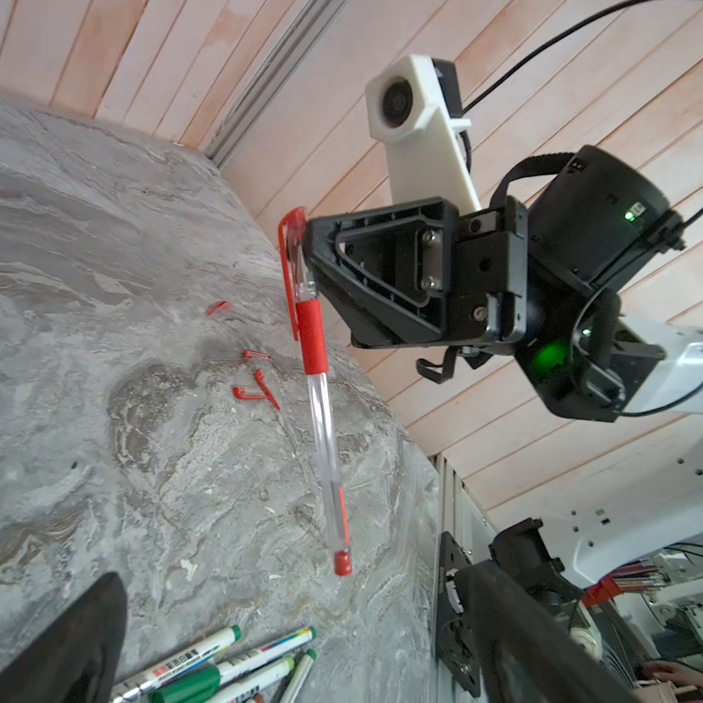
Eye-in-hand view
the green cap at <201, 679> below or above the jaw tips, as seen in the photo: below
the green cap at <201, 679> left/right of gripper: left
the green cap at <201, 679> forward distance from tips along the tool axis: 6.5 cm
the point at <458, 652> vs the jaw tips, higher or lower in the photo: lower
